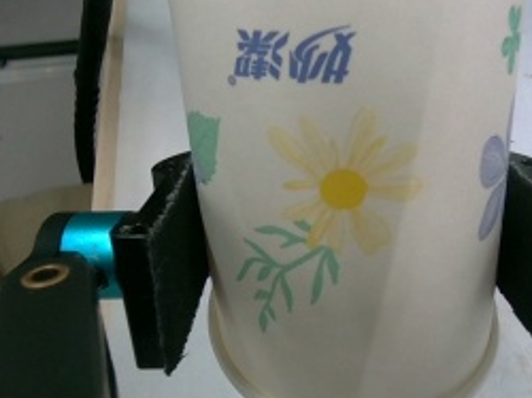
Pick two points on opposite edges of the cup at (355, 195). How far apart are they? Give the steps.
Real size ≈ 5.5 cm
Edges: (198, 195), (501, 195)
Size in the image = 501 − 198 = 303 px
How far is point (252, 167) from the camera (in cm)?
7.6
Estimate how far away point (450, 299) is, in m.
0.08
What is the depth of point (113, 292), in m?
0.08
